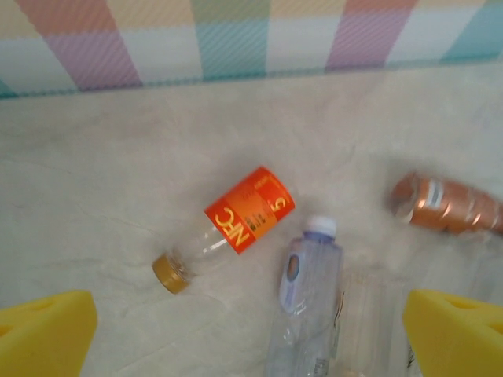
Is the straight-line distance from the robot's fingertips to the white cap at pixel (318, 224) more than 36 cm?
no
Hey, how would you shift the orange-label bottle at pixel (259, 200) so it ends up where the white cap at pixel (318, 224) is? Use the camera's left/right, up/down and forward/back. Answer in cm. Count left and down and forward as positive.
(-5.9, 2.4, 0.9)
